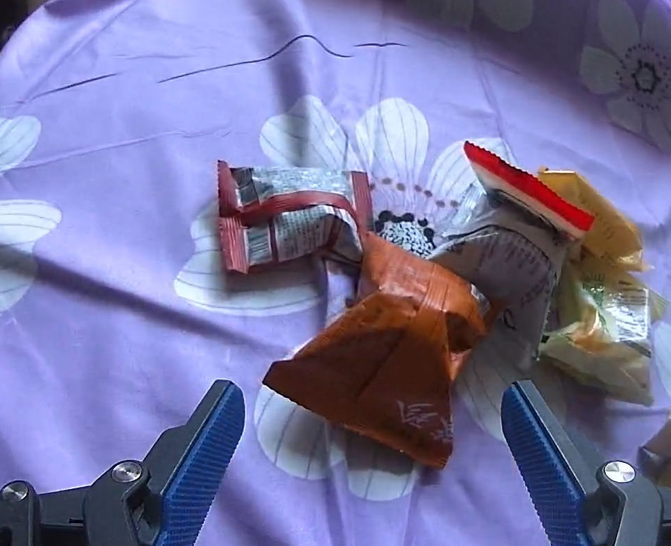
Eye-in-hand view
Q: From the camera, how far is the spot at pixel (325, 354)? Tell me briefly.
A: Looks like 15.0 cm.
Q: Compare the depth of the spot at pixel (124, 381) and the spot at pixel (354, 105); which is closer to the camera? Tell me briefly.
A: Pretty sure it's the spot at pixel (124, 381).
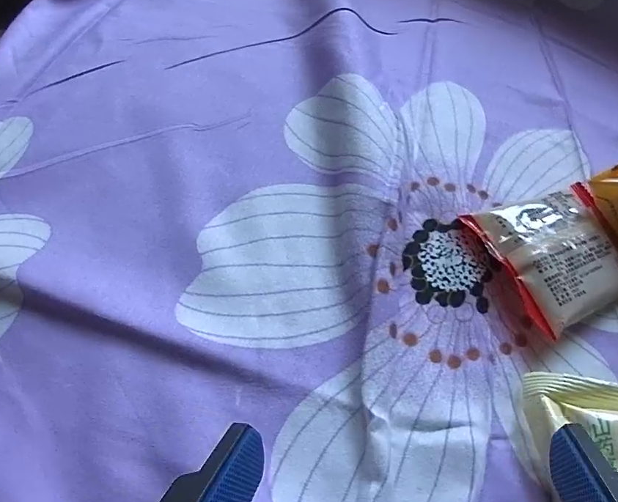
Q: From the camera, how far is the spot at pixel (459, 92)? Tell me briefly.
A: Looks like 26.0 cm.
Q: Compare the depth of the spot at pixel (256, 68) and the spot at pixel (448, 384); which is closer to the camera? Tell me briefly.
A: Pretty sure it's the spot at pixel (448, 384).
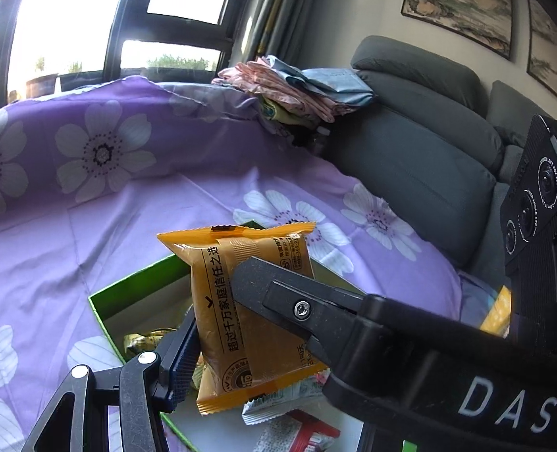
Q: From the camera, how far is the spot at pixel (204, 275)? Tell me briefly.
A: Looks like 9.1 cm.
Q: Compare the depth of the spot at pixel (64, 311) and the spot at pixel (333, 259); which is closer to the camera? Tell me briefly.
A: Pretty sure it's the spot at pixel (64, 311).
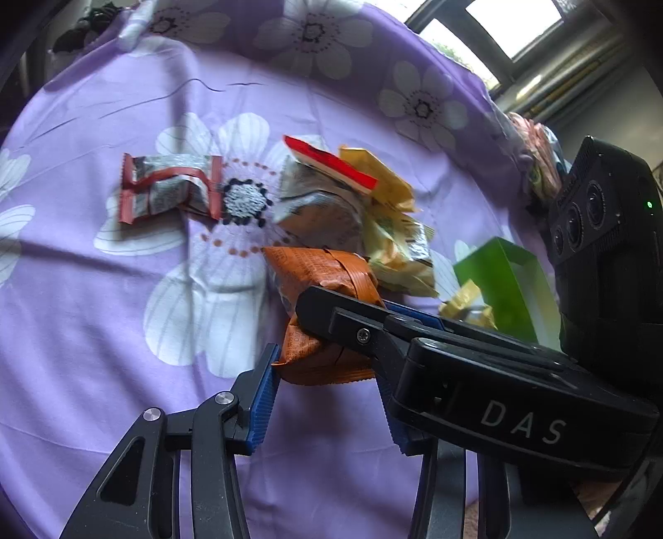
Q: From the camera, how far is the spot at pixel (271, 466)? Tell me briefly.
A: Looks like 11.0 cm.
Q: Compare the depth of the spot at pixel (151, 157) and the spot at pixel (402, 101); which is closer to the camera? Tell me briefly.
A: Pretty sure it's the spot at pixel (151, 157).
